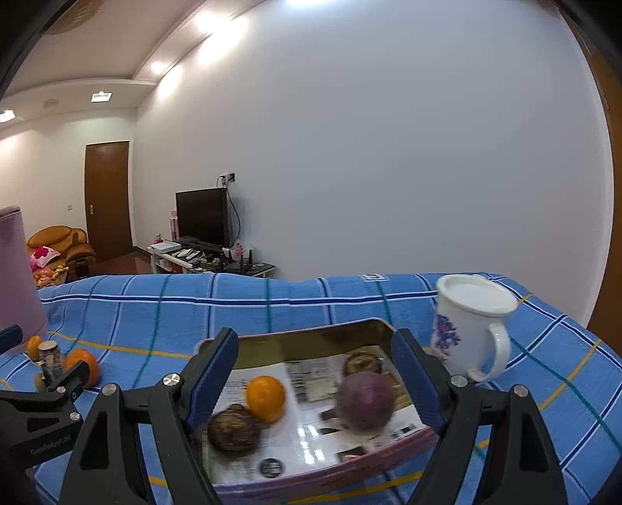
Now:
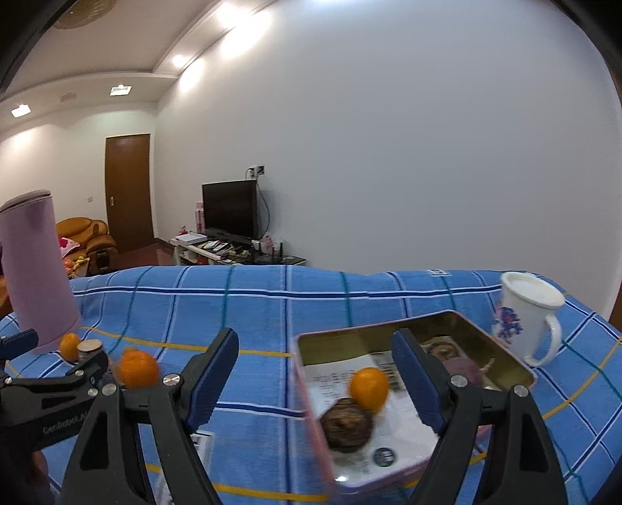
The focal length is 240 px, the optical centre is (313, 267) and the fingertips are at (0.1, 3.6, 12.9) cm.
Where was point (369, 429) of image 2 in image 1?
[254, 437]
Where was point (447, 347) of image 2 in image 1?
[365, 358]
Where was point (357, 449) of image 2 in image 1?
[241, 456]
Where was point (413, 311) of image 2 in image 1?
[338, 318]
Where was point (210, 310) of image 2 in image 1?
[147, 315]
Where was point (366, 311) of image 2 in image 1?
[287, 318]
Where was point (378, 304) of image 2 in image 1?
[300, 311]
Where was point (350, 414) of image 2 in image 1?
[233, 419]
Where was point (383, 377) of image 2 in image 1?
[280, 387]
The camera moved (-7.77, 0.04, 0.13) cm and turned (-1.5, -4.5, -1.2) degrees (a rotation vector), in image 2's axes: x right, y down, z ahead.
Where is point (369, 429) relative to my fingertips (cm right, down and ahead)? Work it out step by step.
Same point in image 1: (254, 437)
Lens distortion: too large to triangulate
Estimated depth ≈ 14.2 cm
Right of the camera ≈ 4.1 cm
Down from the camera ≈ 11.8 cm
Offset = (right, down, depth) - fingertips = (4.1, 11.8, 14.2) - (0.1, 3.6, 12.9) = (4.0, 8.2, 1.3) cm
Between the fingers? no
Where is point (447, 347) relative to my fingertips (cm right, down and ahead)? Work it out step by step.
Same point in image 1: (365, 358)
Lens distortion: too large to triangulate
Estimated depth ≈ 22.3 cm
Right of the camera ≈ 14.7 cm
Down from the camera ≈ 8.7 cm
Offset = (right, down, depth) - fingertips = (14.7, 8.7, 22.3) - (0.1, 3.6, 12.9) = (14.6, 5.1, 9.4) cm
Between the fingers? no
